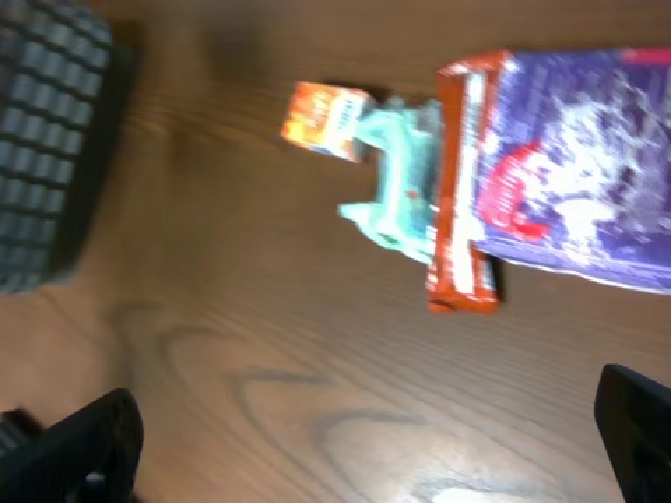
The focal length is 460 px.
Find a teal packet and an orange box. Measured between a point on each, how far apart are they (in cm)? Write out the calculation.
Teal packet: at (400, 130), depth: about 31.7 cm
Orange box: at (327, 106), depth: about 36.9 cm
Difference across the image: about 6.3 cm
Depth difference = 36.9 - 31.7 = 5.2 cm
Total distance = sqrt(difference across the image^2 + depth difference^2) = sqrt(6.3^2 + 5.2^2) = 8.2 cm
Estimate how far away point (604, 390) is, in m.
0.091
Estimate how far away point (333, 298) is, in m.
0.374
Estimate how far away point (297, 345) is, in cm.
38.4
